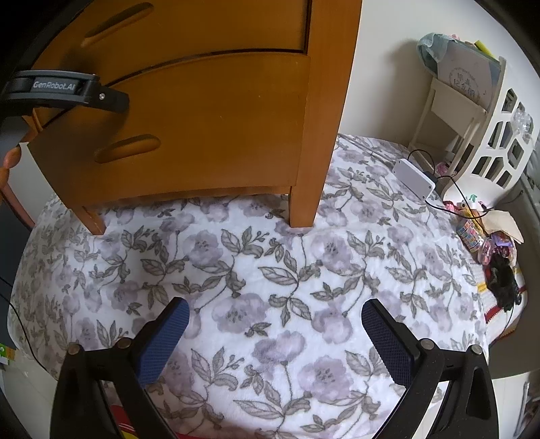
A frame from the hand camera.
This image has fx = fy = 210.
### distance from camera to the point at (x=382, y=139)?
Close to 0.562 meters.

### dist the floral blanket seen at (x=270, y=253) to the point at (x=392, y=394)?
About 0.295 meters, straight-line.

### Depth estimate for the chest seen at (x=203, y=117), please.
Depth: 0.170 meters.

